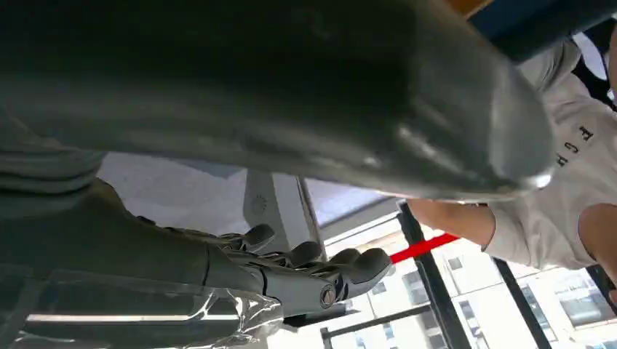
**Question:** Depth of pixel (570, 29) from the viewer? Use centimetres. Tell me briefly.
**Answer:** Pixel (570, 29) sits about 31.2 centimeters away.

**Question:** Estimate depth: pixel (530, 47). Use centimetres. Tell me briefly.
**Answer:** I'd say 32.3 centimeters.

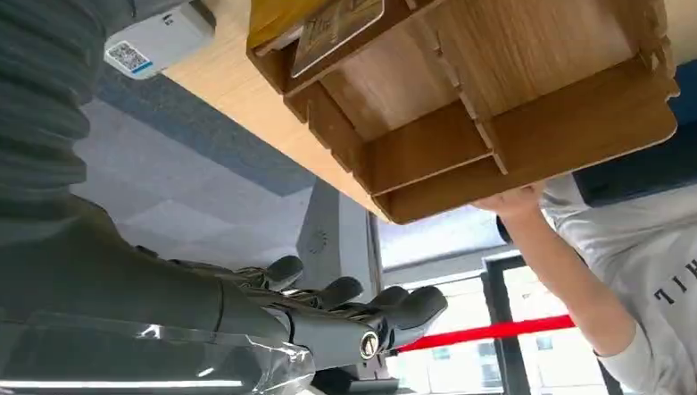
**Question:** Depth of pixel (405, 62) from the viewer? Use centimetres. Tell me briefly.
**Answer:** Pixel (405, 62) sits about 26.9 centimeters away.

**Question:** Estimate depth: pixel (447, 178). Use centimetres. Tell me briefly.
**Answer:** I'd say 29.7 centimeters.

